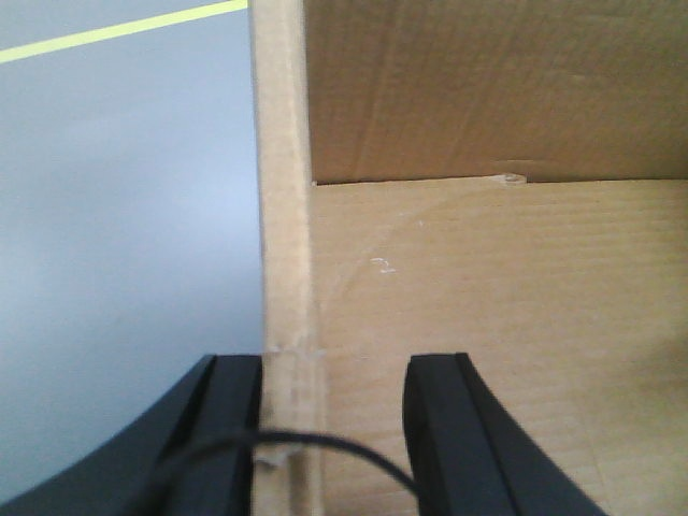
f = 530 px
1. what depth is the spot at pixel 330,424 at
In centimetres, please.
27.5
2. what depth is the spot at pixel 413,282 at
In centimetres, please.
31.7
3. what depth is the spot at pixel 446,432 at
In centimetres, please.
8.4
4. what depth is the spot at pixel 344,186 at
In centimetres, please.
33.8
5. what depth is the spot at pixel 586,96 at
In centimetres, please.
28.8
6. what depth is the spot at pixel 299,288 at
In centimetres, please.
10.1
